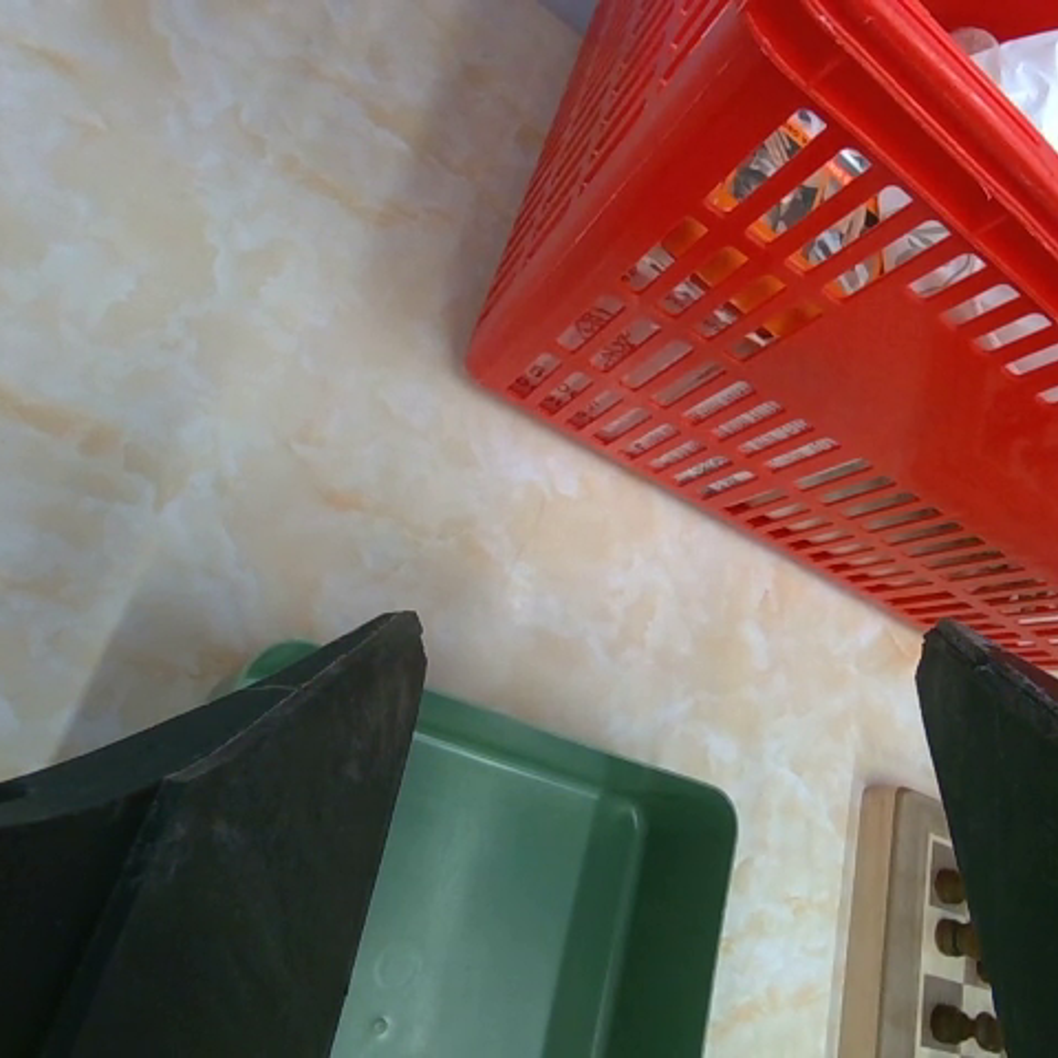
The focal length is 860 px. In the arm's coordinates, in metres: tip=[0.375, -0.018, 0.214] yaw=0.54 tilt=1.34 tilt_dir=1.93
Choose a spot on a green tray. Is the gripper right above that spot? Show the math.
Green tray: pixel (547, 904)
Spot straight below the gripper: (324, 765)
Error right in the image: about 0.092 m
Error up in the image: about -0.043 m
Image right, in the arm's axes = (cos(yaw), sin(yaw)) = (cos(0.54), sin(0.54)) = (0.858, 0.514)
Image up, in the arm's axes = (-sin(yaw), cos(yaw)) = (-0.514, 0.858)
Move = error right * image right + error up * image up = 0.092 * (0.858, 0.514) + (-0.043) * (-0.514, 0.858) = (0.101, 0.010) m
New position = tip + move = (0.375, -0.018) + (0.101, 0.010) = (0.476, -0.008) m
Length of the move = sqrt(0.101^2 + 0.010^2) = 0.101 m
Lined up (within 0.02 m)? 0.101 >= 0.02, so no
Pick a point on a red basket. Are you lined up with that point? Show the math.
Red basket: pixel (920, 446)
Spot straight below the gripper: (324, 765)
Error right in the image: about 0.158 m
Error up in the image: about 0.114 m
Image right, in the arm's axes = (cos(yaw), sin(yaw)) = (cos(0.54), sin(0.54)) = (0.858, 0.514)
Image up, in the arm's axes = (-sin(yaw), cos(yaw)) = (-0.514, 0.858)
Move = error right * image right + error up * image up = 0.158 * (0.858, 0.514) + 0.114 * (-0.514, 0.858) = (0.077, 0.179) m
New position = tip + move = (0.375, -0.018) + (0.077, 0.179) = (0.452, 0.161) m
Length of the move = sqrt(0.077^2 + 0.179^2) = 0.195 m
Lined up (within 0.02 m)? 0.195 >= 0.02, so no
